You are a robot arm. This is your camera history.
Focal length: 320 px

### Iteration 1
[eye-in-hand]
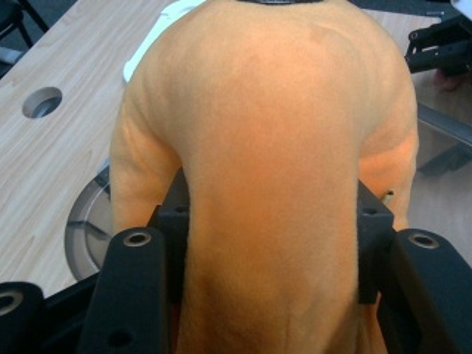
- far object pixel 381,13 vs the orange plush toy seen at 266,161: Pixel 381,13
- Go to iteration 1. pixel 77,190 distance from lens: 30.9 cm

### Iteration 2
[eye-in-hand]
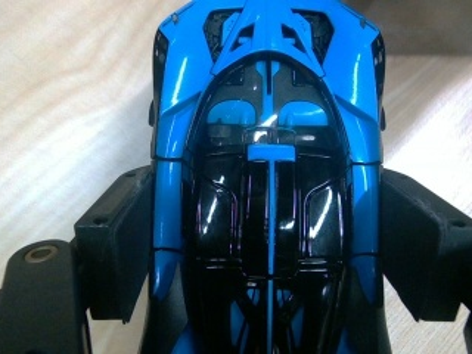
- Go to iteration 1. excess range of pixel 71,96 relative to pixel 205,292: 30.2 cm

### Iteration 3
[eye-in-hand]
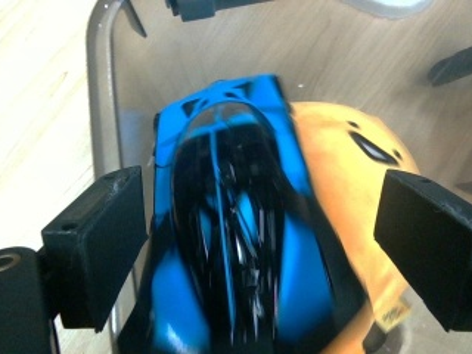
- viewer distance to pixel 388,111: 25.2 cm

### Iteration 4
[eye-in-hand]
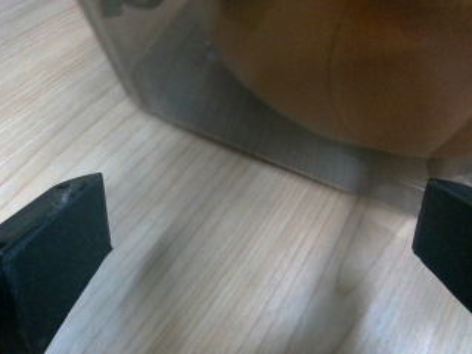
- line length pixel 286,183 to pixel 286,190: 0.3 cm
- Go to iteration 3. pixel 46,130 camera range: 25.2 cm
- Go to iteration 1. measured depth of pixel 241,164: 7.0 cm
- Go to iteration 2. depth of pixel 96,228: 6.5 cm
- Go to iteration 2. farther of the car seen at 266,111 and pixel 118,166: Pixel 118,166
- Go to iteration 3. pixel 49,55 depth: 26.7 cm
